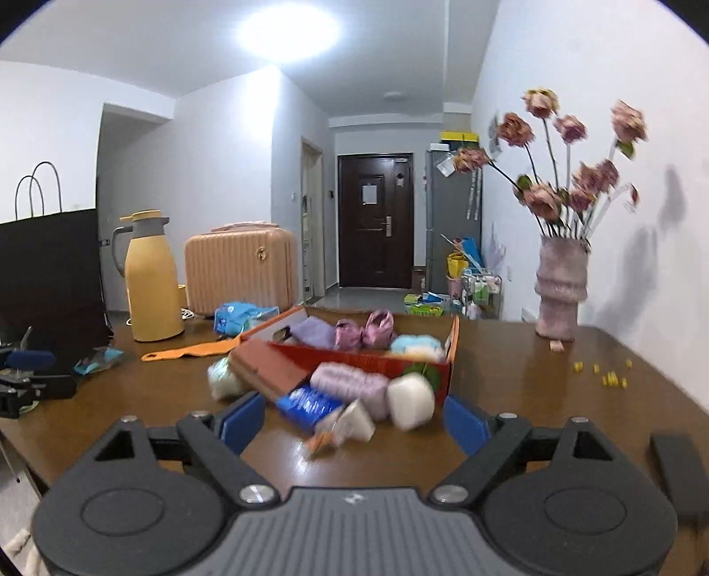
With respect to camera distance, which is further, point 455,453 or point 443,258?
point 443,258

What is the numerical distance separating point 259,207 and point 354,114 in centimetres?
246.8

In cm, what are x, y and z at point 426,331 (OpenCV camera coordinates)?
(13.6, 2.3, 63.6)

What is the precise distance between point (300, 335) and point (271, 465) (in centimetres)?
34.1

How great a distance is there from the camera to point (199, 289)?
2.767ft

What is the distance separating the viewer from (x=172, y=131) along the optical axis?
2871 mm

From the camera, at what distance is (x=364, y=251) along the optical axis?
506.8 centimetres

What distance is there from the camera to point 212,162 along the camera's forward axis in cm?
288.1

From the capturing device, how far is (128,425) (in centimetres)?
7.3

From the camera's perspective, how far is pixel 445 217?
3088 mm

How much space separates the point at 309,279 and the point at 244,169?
5.753 ft

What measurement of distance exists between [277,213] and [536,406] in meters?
3.10

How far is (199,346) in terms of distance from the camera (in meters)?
0.65

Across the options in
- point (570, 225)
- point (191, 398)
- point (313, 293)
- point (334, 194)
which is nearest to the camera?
point (191, 398)

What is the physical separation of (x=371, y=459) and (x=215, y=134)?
354.5 cm

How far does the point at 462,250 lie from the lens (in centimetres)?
244.8

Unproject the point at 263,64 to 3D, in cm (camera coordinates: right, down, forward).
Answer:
(-92.9, -254.8, 246.0)

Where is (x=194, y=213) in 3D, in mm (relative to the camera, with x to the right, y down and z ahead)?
(-1707, -1117, 3055)

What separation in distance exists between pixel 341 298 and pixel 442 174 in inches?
85.72

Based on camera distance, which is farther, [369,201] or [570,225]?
[369,201]

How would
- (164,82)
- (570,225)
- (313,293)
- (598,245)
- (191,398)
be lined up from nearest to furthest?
1. (191,398)
2. (570,225)
3. (598,245)
4. (164,82)
5. (313,293)

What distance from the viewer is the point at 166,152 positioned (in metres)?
2.95

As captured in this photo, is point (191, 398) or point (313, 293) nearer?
point (191, 398)
